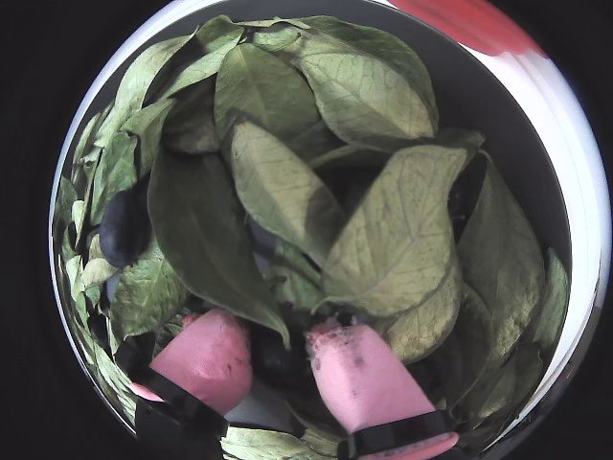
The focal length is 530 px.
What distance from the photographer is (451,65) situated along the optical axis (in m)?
0.130

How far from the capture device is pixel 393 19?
0.130m

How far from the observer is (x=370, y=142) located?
119mm

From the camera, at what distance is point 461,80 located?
131mm

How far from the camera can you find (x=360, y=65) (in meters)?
0.120

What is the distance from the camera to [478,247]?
125 millimetres
